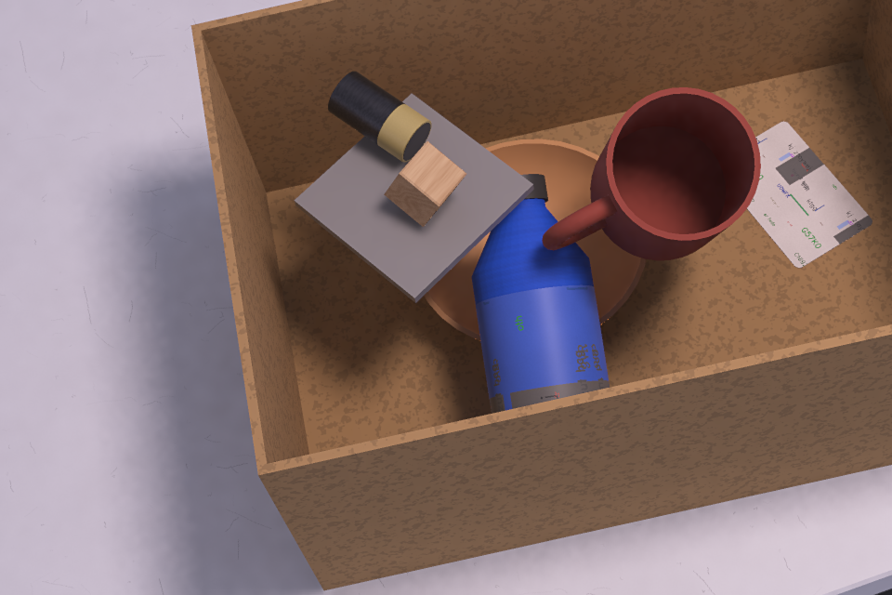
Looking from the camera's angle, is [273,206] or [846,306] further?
[273,206]

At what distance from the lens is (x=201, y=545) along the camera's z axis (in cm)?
97.2

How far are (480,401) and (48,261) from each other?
28.4cm

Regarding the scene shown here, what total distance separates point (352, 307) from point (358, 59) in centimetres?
14.8

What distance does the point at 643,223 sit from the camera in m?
0.849

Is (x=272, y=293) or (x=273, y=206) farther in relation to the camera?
(x=273, y=206)

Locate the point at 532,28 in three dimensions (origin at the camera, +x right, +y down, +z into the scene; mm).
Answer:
(48, -149, 975)

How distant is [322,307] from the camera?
1.028 metres

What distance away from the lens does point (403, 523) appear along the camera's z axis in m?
0.888

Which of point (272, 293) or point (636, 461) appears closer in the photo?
point (636, 461)

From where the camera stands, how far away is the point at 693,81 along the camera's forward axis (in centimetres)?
105.1

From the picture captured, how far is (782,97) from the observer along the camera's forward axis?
41.65 inches

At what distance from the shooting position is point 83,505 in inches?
39.03

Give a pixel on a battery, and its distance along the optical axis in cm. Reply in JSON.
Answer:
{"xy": [379, 116], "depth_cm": 91.3}

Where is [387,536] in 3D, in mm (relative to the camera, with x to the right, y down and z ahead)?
(-30, 123, 900)

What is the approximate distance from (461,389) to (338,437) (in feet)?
0.244

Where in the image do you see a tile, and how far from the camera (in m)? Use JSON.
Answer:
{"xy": [392, 230], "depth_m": 0.912}

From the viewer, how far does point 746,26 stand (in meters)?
1.012

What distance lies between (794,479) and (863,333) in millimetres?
161
